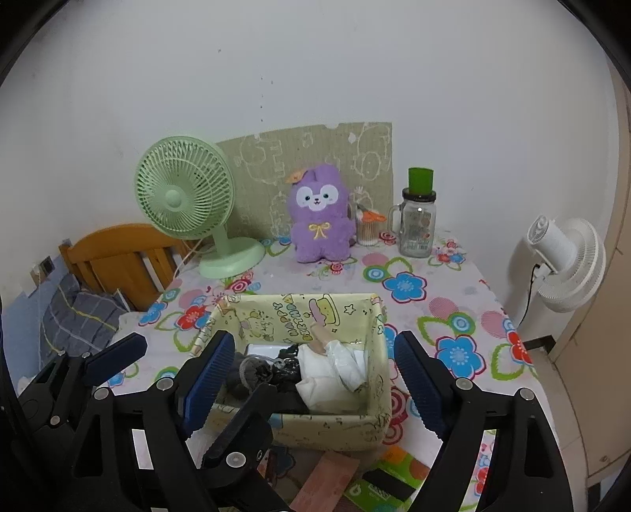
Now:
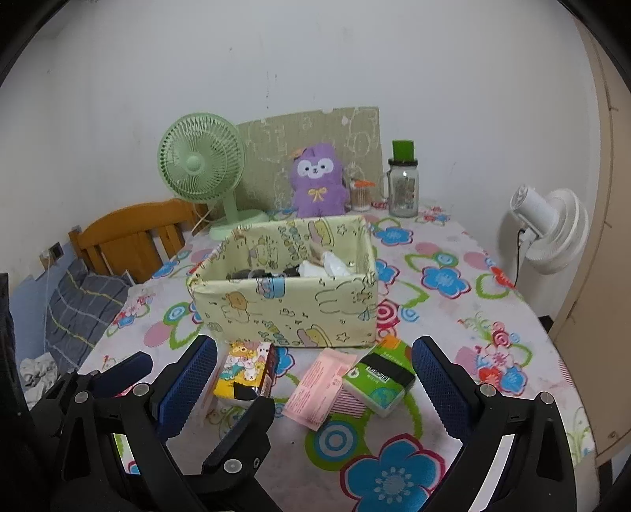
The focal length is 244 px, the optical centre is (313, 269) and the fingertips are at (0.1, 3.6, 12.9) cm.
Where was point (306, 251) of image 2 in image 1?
[306, 328]
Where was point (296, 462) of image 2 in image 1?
out of view
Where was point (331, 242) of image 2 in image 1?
[337, 321]
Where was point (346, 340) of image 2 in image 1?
[349, 449]
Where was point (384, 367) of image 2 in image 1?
[386, 483]
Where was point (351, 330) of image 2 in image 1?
[355, 445]
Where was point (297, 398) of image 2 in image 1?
[298, 504]
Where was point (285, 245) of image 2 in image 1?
[281, 322]
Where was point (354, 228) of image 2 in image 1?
[364, 308]
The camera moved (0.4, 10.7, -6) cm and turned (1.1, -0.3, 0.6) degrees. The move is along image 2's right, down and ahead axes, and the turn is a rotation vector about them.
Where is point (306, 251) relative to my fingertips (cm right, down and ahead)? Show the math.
Match in image 1: (306, 328)
Lens distortion: small
Without the rotation = (306, 328) rotated by (-1.1, 0.3, -0.6) degrees = (308, 333)
Disparity in y = 333 - 251 = 82 px
Pixels from centre = 333 - 269 = 64 px
Depth = (focal length * move down - pixels from centre * move ahead) / disparity = (244 * 10.7 - 64 * (-6)) / 82 = (2610.8 - (-384)) / 82 = 2994.8 / 82 = 36.5 cm
Right of the camera = (x - centre x) * depth / focal length = (306 - 313) * 36.5 / 244 = -1.0 cm
Down from the camera = (y - centre y) * depth / focal length = (251 - 269) * 36.5 / 244 = -2.7 cm
From the fingertips = (right, down, depth) - fingertips = (-1.0, -2.7, 36.5) - (0.1, 3.6, 12.9) = (-1.1, -6.3, 23.6) cm
Would the fingertips close on that exact spot? no
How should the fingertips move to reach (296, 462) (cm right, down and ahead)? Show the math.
Match in image 1: out of view, so can't triangulate
Depth by eye ~ 15.8 cm
Right of the camera ~ -1.5 cm
Down from the camera ~ 16.3 cm
From the fingertips = (right, down, depth) - fingertips = (-1.5, 16.3, 15.8) - (0.1, 3.6, 12.9) = (-1.6, 12.7, 2.9) cm
Would the fingertips close on that exact spot? no
